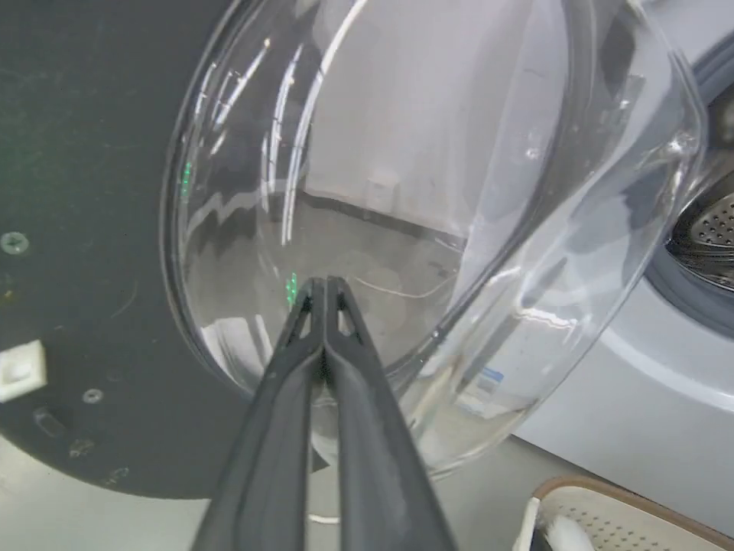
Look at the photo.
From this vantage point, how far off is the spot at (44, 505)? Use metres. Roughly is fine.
That's 0.49 metres.

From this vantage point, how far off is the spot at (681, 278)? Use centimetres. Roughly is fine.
About 43 centimetres from the camera.

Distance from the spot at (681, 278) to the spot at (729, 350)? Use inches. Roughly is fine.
Straight line: 4 inches.

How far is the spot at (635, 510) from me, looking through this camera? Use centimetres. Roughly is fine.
Around 41 centimetres.

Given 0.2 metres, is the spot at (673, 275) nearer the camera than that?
no

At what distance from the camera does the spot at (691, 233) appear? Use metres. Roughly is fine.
I'd estimate 0.42 metres.

